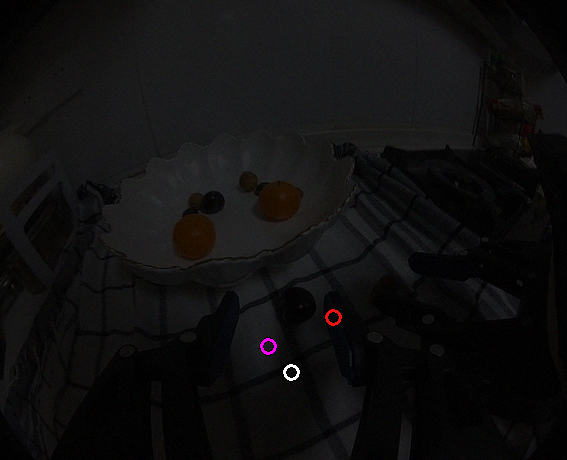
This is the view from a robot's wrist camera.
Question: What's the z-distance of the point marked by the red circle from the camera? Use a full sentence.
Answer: In camera coordinates, the point marked by the red circle has a depth of 9.8 cm.

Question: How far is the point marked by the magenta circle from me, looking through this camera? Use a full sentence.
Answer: Judging by eye, the point marked by the magenta circle is 14.7 cm from the camera.

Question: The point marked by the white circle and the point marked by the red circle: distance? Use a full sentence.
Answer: In the real scene, the point marked by the white circle and the point marked by the red circle are separated by 6.7 cm, point to point.

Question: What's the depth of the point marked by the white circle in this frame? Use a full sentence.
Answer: In camera coordinates, the point marked by the white circle has a depth of 13.2 cm.

